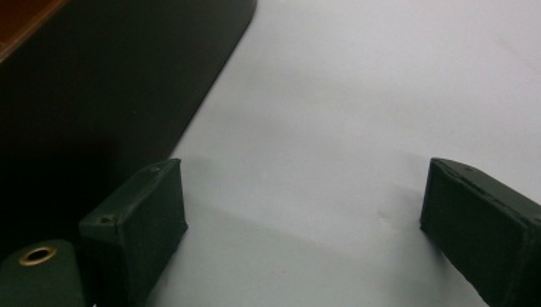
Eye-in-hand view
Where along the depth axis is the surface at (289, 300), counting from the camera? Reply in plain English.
The surface at (289, 300) sits about 12.5 centimetres away.
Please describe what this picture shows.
The picture shows the dark fingers of a gripper above a plain, pale surface, with a large dark object with a curved corner at the upper left and a small part with a metallic ring at the lower left.
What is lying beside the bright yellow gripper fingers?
The gripper fingers are dark, not bright yellow.
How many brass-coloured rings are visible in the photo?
There is one brass-coloured ring visible.
